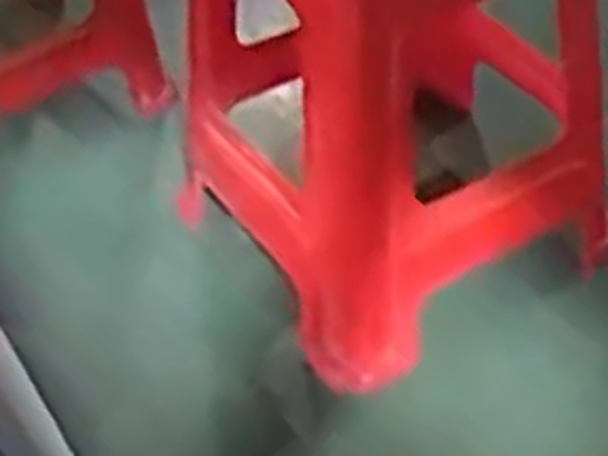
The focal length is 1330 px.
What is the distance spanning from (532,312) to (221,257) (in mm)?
332

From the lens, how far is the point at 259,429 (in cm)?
132.8

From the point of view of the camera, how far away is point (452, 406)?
1277 mm

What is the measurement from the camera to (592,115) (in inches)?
53.49

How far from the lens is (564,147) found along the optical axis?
4.353 ft

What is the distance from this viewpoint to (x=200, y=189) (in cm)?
146.4

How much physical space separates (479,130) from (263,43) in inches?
12.17

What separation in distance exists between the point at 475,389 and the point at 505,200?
188mm

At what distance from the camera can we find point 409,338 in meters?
1.31

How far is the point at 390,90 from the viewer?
3.896 ft

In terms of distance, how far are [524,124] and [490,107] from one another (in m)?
0.07

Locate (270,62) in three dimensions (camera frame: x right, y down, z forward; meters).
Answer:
(-0.036, -0.189, 1.540)

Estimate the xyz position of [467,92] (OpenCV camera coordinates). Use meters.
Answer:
(0.201, -0.167, 1.625)

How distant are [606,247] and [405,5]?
44.1 centimetres

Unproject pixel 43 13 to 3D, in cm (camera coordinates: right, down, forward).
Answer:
(-38.2, -32.0, 206.2)

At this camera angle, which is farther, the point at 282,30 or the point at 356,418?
the point at 282,30

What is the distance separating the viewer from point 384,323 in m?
1.30

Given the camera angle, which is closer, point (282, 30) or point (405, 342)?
point (405, 342)

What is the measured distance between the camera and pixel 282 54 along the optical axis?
5.114 ft

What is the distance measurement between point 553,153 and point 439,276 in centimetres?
16.9
